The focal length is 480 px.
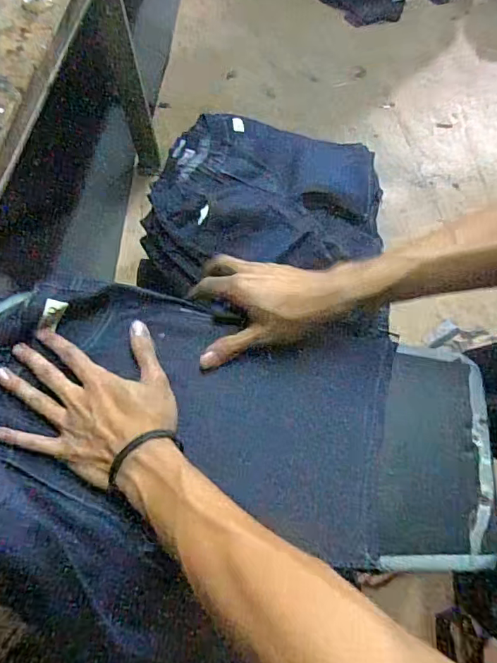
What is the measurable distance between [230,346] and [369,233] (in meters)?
0.72

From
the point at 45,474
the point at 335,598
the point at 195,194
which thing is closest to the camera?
the point at 335,598

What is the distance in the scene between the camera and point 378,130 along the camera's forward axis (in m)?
1.84

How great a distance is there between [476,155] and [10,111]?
1739mm

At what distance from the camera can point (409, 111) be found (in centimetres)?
188.1

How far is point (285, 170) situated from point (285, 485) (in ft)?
2.51

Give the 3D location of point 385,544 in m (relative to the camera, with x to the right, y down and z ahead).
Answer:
(0.114, 0.175, 0.451)

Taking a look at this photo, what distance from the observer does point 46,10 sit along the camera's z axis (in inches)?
30.68

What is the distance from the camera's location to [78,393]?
45.5cm

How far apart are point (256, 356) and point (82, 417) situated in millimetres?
176

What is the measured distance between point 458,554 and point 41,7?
3.298 feet

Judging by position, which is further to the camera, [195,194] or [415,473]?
[195,194]

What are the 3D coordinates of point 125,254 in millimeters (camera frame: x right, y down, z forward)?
(-441, -279, 1672)

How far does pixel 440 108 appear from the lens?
1888 mm

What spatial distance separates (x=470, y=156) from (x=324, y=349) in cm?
168.1

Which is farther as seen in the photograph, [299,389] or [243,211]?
[243,211]

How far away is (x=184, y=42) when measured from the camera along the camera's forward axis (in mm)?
1948

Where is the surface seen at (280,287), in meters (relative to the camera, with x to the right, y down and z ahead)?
(0.030, -0.043, 0.456)

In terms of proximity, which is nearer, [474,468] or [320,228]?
[474,468]

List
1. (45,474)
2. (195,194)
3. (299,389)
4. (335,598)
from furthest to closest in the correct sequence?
(195,194)
(299,389)
(45,474)
(335,598)

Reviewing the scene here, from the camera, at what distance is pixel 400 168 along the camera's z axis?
1.72 m

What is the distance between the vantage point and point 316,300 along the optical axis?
43.9 centimetres

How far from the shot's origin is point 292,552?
0.33 metres
